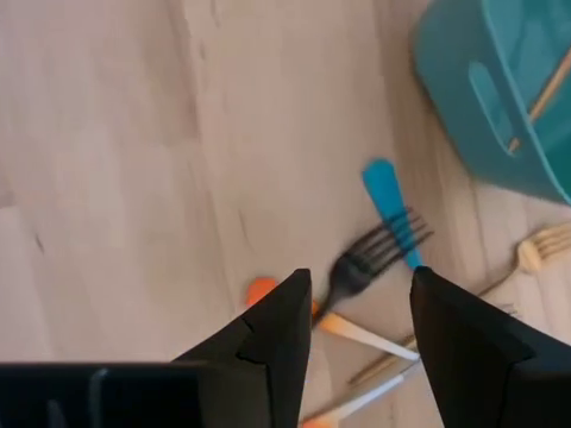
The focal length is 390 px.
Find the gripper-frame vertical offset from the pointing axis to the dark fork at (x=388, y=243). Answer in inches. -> down: 1.7
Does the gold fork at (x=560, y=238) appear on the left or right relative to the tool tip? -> right
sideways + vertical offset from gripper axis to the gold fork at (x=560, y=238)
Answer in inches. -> right: 5.9; down: 2.0
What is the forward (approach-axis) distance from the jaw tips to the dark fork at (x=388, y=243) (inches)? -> 4.7
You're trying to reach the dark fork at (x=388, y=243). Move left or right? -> right
